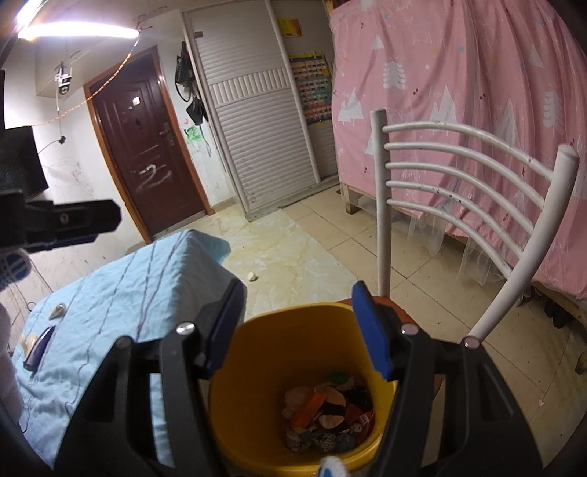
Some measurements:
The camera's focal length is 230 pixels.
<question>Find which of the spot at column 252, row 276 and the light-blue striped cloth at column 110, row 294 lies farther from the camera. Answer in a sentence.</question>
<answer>The spot at column 252, row 276 is the more distant one.</answer>
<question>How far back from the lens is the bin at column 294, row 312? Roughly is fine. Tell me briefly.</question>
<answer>Depth: 30 cm.</answer>
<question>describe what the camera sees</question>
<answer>A black gripper is over a yellow bin with trash in it, between a table with a light blue cover and a white-framed chair, with a dark door and a pink curtain behind.</answer>
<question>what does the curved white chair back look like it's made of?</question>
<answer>It looks like painted metal tubing.</answer>
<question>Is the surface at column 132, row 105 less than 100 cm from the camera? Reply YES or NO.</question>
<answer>NO</answer>
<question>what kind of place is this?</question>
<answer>a lived-in room with a tiled floor</answer>
